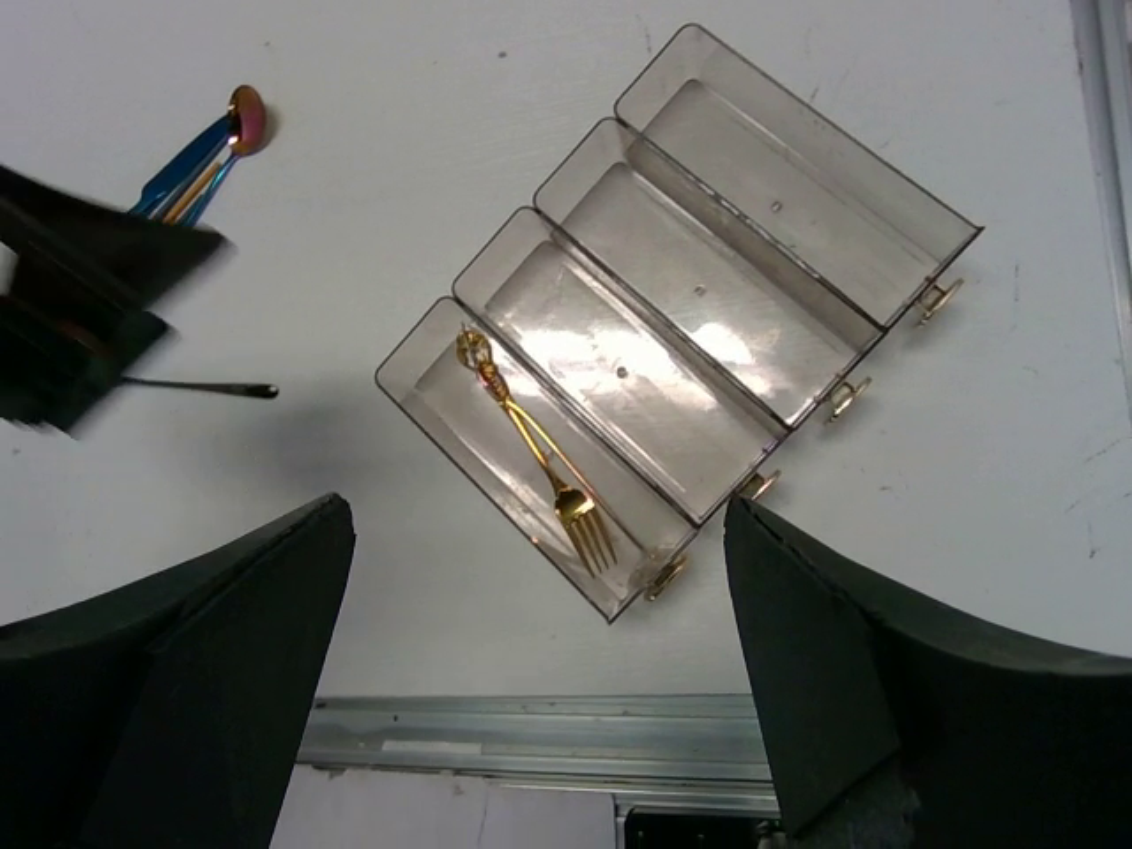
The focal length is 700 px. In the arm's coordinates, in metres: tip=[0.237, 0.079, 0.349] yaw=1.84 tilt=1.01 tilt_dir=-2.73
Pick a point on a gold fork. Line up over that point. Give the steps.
Gold fork: pixel (575, 508)
Spot straight below the gripper: (665, 512)
Offset right in the image: about -0.062 m
Offset up in the image: about 0.002 m
Image right, in the arm's axes = (cos(yaw), sin(yaw)) = (cos(1.84), sin(1.84)) = (-0.266, 0.964)
Image up, in the arm's axes = (-sin(yaw), cos(yaw)) = (-0.964, -0.266)
Move = offset right * image right + offset up * image up = -0.062 * (-0.266, 0.964) + 0.002 * (-0.964, -0.266) = (0.015, -0.060) m
New position = tip + move = (0.237, 0.079) + (0.015, -0.060) = (0.252, 0.019) m
Distance to move = sqrt(0.015^2 + (-0.060)^2) = 0.062 m
Lined up already (within 0.02 m)? 0.062 >= 0.02, so no
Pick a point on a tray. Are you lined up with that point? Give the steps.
Tray: pixel (694, 287)
Spot straight below the gripper: (665, 512)
Offset right in the image: about 0.022 m
Offset up in the image: about 0.157 m
Image right, in the arm's axes = (cos(yaw), sin(yaw)) = (cos(1.84), sin(1.84)) = (-0.266, 0.964)
Image up, in the arm's axes = (-sin(yaw), cos(yaw)) = (-0.964, -0.266)
Move = offset right * image right + offset up * image up = 0.022 * (-0.266, 0.964) + 0.157 * (-0.964, -0.266) = (-0.157, -0.021) m
New position = tip + move = (0.237, 0.079) + (-0.157, -0.021) = (0.080, 0.058) m
Distance to move = sqrt((-0.157)^2 + (-0.021)^2) = 0.158 m
Lined up (within 0.02 m)? 0.158 >= 0.02, so no
